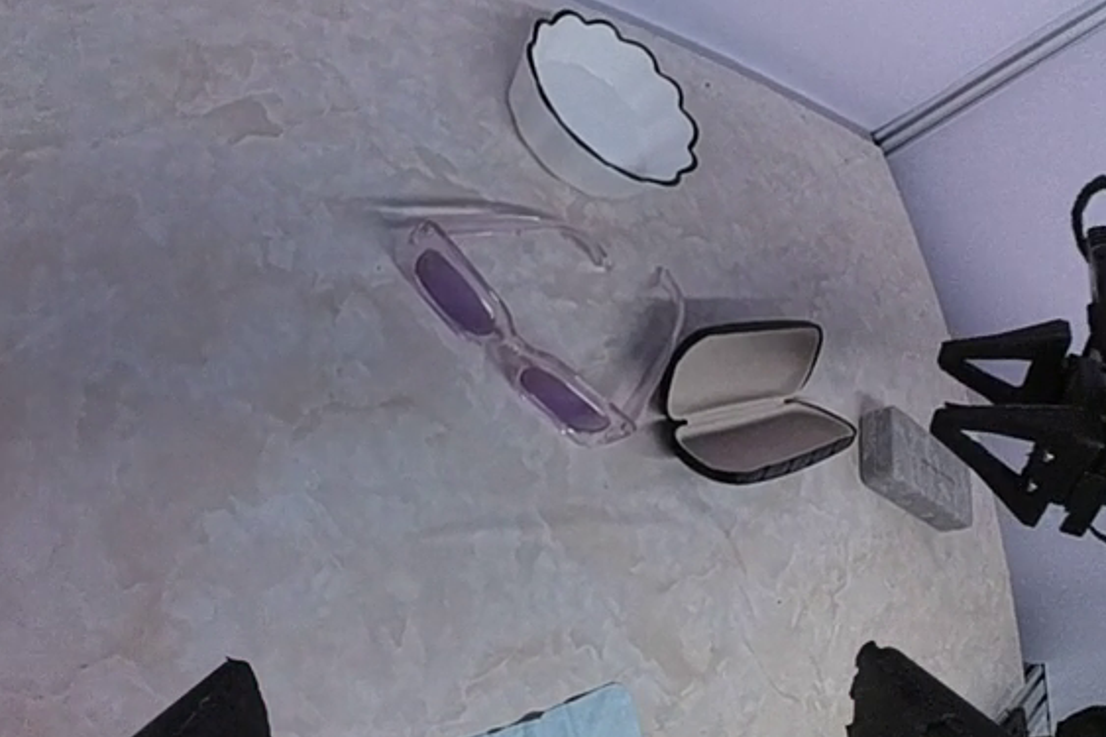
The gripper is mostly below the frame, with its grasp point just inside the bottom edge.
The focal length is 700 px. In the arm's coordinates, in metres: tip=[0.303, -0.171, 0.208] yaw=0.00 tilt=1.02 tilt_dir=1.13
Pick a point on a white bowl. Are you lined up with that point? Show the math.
White bowl: pixel (604, 120)
Spot straight below the gripper: (273, 663)
Error right in the image ≈ 0.176 m
Error up in the image ≈ 0.355 m
Image right, in the arm's axes = (cos(yaw), sin(yaw)) = (cos(0.00), sin(0.00)) = (1.000, 0.000)
Image up, in the arm's axes = (-sin(yaw), cos(yaw)) = (0.000, 1.000)
Move = error right × image right + error up × image up = 0.176 × (1.000, 0.000) + 0.355 × (0.000, 1.000) = (0.176, 0.355) m
Goal = tip + move = (0.303, -0.171) + (0.176, 0.355) = (0.479, 0.184) m
Length of the move = √(0.176² + 0.355²) = 0.396 m
Lined up (within 0.02 m)? 0.396 ≥ 0.02, so no
